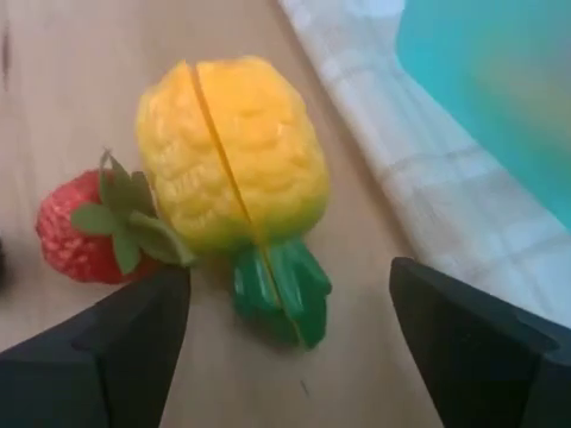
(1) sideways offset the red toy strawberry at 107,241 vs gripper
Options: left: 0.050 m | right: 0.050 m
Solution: left: 0.050 m
